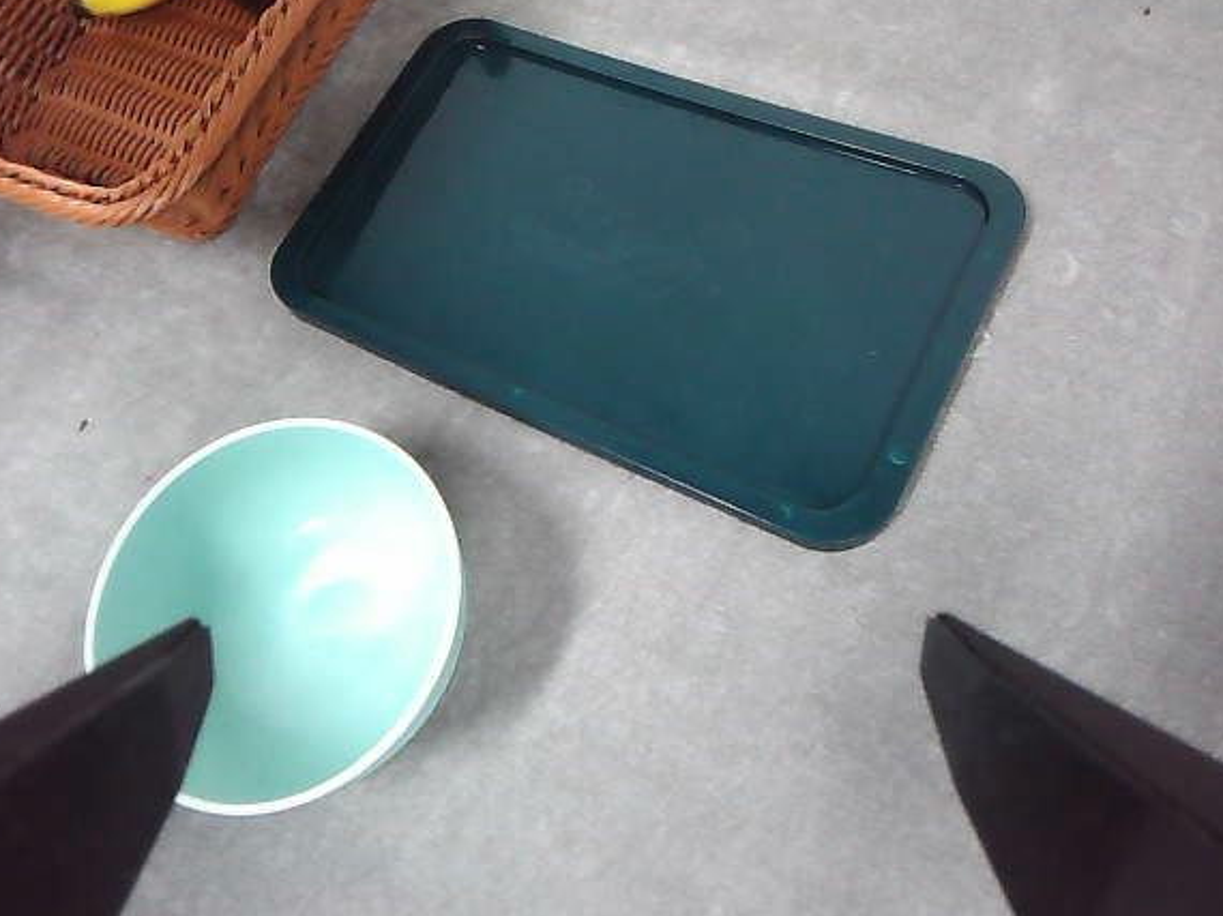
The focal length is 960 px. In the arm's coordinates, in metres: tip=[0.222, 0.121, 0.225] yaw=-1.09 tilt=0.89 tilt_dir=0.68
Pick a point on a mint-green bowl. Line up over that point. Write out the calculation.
Mint-green bowl: at (269, 612)
Where the gripper would land: (717, 821)
Error right in the picture: about -0.151 m
Error up in the picture: about 0.070 m
Picture right, in the arm's axes = (cos(yaw), sin(yaw)) = (cos(-1.09), sin(-1.09)) = (0.462, -0.887)
Picture up, in the arm's axes = (-sin(yaw), cos(yaw)) = (0.887, 0.462)
Move = error right * picture right + error up * picture up = -0.151 * (0.462, -0.887) + 0.070 * (0.887, 0.462) = (-0.008, 0.166) m
Target = tip + move = (0.222, 0.121) + (-0.008, 0.166) = (0.214, 0.287) m
Length of the move = sqrt((-0.008)^2 + 0.166^2) = 0.166 m
Lined up before the move (within 0.02 m)? 0.166 >= 0.02, so no
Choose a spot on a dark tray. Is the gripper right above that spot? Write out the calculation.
Dark tray: at (657, 269)
Where the gripper would land: (717, 821)
Error right in the picture: about -0.007 m
Error up in the picture: about 0.196 m
Picture right, in the arm's axes = (cos(yaw), sin(yaw)) = (cos(-1.09), sin(-1.09)) = (0.462, -0.887)
Picture up, in the arm's axes = (-sin(yaw), cos(yaw)) = (0.887, 0.462)
Move = error right * picture right + error up * picture up = -0.007 * (0.462, -0.887) + 0.196 * (0.887, 0.462) = (0.171, 0.097) m
Target = tip + move = (0.222, 0.121) + (0.171, 0.097) = (0.393, 0.218) m
Length of the move = sqrt(0.171^2 + 0.097^2) = 0.197 m
Lined up (within 0.02 m)? 0.197 >= 0.02, so no
